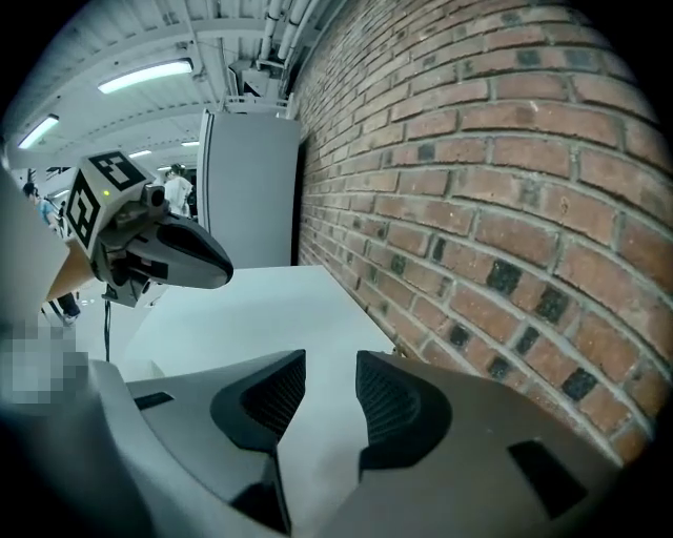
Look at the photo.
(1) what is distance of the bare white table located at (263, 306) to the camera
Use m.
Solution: The depth is 0.416m.
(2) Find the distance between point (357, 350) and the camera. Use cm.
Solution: Point (357, 350) sits about 31.9cm away.
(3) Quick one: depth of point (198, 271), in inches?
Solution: Roughly 4.9in.
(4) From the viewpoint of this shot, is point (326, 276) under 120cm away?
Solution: Yes.
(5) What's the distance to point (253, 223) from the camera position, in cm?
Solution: 83.4cm, roughly.
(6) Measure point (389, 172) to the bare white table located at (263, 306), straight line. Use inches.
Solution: Straight line: 18.5in.
